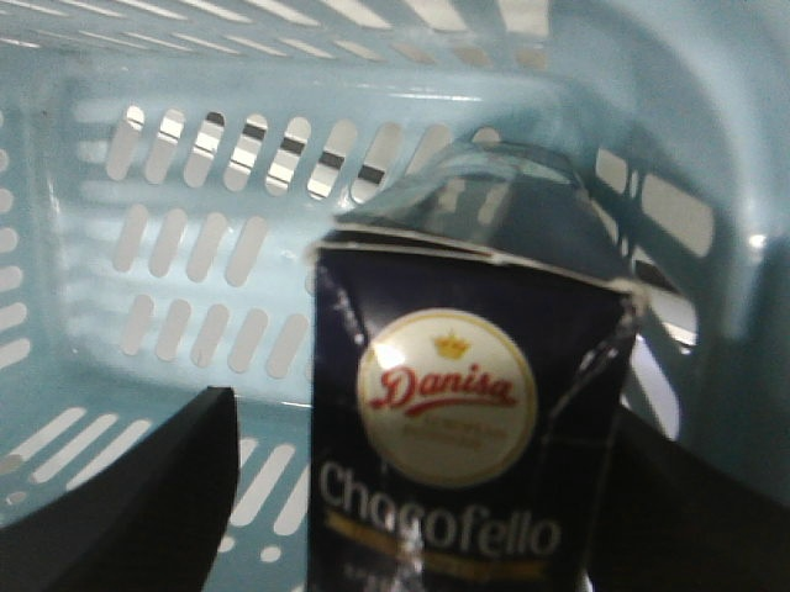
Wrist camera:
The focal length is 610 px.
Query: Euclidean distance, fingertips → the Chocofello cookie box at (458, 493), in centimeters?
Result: 4.3 cm.
